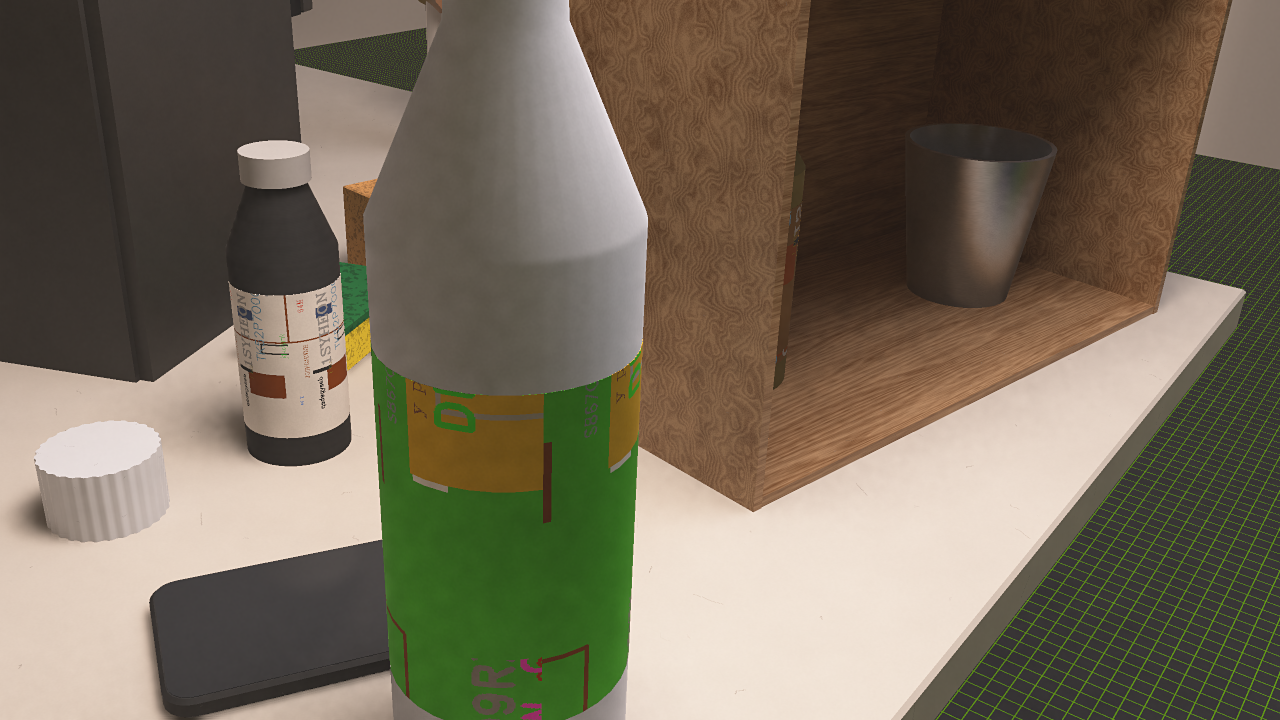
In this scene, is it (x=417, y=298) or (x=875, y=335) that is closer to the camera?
(x=417, y=298)

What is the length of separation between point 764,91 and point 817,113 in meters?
0.317

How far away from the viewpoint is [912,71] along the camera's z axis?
83.3 centimetres

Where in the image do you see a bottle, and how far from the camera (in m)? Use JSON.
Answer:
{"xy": [287, 311], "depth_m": 0.530}

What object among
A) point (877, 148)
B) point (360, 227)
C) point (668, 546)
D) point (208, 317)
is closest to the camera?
point (668, 546)

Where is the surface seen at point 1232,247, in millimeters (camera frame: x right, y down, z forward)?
(1804, -343, 3692)

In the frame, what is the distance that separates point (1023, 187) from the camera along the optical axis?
717 millimetres

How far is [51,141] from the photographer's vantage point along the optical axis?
0.584 meters

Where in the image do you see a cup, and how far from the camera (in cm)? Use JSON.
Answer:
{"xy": [970, 209], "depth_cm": 72.2}

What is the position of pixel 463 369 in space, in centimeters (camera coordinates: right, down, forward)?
(-4.5, 0.2, 30.6)

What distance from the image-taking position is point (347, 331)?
643 millimetres

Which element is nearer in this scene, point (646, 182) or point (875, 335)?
point (646, 182)

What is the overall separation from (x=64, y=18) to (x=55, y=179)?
0.265 feet

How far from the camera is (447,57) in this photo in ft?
0.969

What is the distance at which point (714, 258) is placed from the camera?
518 millimetres

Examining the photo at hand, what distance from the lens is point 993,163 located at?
704 millimetres

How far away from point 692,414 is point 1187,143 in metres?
0.385

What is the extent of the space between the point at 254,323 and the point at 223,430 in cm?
8.3

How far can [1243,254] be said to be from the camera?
363.7 cm
